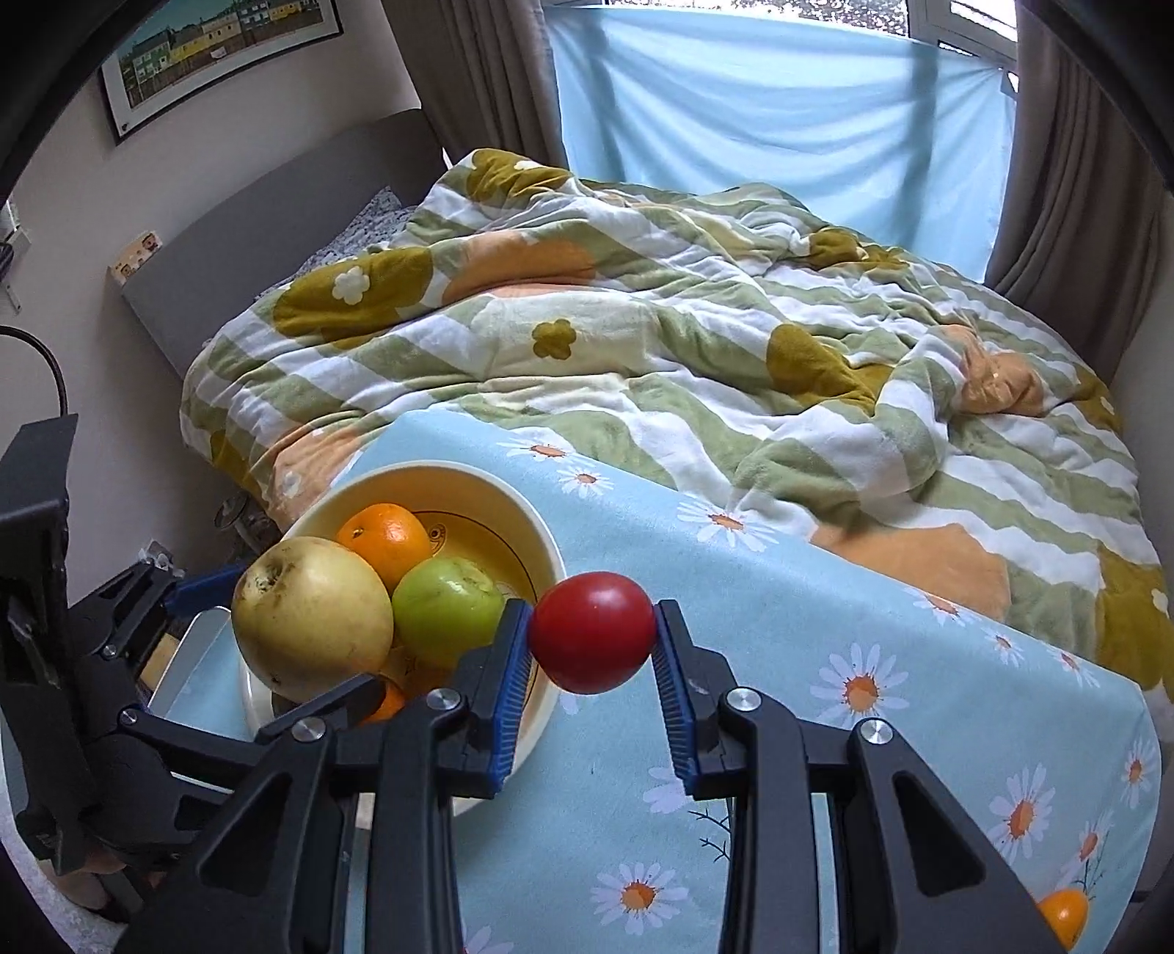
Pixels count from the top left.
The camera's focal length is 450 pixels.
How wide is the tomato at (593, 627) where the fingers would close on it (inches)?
Somewhere near 1.2 inches.
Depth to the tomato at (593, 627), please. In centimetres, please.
Around 10.1 centimetres.
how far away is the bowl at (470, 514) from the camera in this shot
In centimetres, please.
Close to 25.0 centimetres.
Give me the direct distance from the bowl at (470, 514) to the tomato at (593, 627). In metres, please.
roughly 0.164 metres
